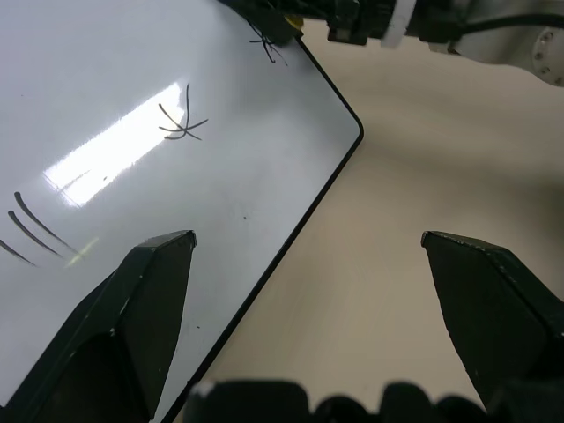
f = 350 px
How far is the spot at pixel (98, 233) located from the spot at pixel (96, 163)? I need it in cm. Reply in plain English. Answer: distance from the spot at pixel (98, 233) to the spot at pixel (96, 163) is roughly 3 cm
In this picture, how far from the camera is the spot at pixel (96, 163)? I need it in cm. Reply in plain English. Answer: Relative to the camera, the spot at pixel (96, 163) sits at a depth of 17 cm.
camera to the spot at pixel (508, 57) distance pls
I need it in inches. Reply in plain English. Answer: The distance between the lens and the spot at pixel (508, 57) is 9 in.
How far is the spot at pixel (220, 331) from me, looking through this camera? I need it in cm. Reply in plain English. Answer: From where the picture was taken, the spot at pixel (220, 331) is about 19 cm away.
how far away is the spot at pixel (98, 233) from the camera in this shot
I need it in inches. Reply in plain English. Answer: The spot at pixel (98, 233) appears at a camera distance of 6 in.
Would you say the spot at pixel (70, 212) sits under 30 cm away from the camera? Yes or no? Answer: yes
